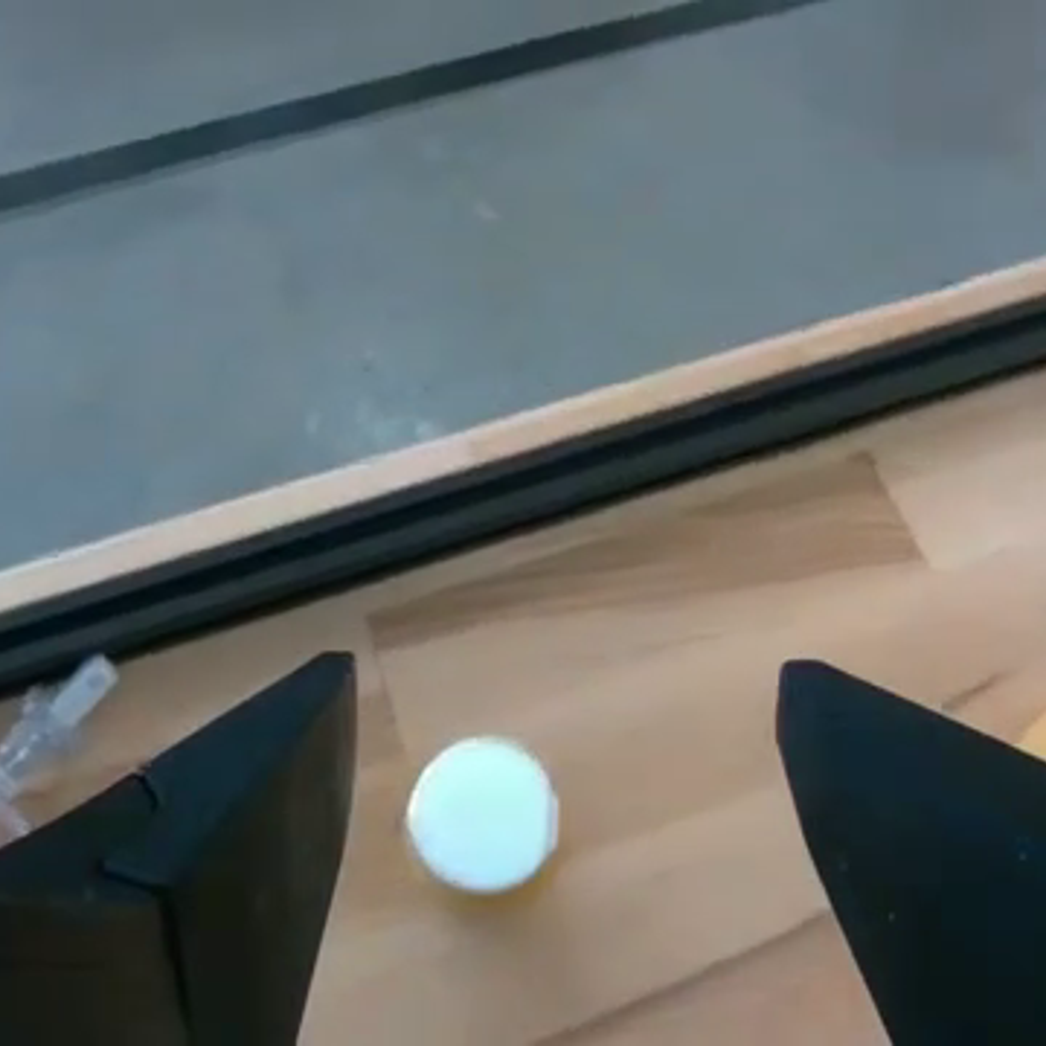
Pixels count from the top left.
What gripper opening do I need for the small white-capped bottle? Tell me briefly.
2.7 centimetres wide.

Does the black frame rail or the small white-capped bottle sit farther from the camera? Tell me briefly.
The black frame rail is the farther one.

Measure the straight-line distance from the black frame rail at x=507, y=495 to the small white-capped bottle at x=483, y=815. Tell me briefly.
I'd say 13.2 centimetres.

